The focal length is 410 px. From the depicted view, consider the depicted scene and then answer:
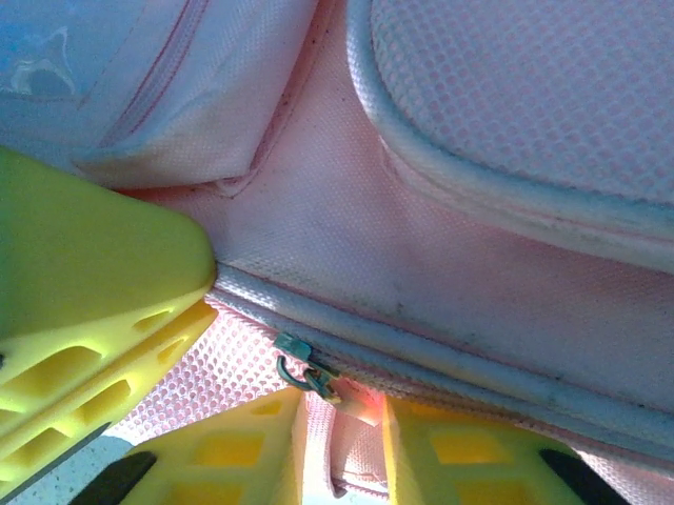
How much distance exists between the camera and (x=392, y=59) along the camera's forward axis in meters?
0.069

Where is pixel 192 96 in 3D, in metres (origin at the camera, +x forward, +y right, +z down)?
(0.082, -0.029, -0.032)

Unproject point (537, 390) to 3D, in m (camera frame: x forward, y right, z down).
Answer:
(0.066, 0.032, 0.022)

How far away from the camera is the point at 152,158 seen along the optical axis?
0.081 metres

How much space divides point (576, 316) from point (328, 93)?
0.064 m

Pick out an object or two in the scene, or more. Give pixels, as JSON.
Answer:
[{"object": "zip slider", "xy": [311, 369]}]

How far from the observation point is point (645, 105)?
0.192 feet

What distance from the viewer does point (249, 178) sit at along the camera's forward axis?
87 mm

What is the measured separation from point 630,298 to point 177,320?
0.080 meters

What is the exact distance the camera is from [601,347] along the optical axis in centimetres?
6.7

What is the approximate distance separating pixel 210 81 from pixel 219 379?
0.069 meters

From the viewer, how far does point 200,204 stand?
87 mm

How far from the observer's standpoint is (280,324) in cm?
7.9

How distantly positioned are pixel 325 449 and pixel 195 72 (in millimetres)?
94

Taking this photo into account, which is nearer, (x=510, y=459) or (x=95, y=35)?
(x=510, y=459)

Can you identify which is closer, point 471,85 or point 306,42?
point 471,85

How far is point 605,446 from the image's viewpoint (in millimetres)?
67

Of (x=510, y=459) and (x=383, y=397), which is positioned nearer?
(x=510, y=459)
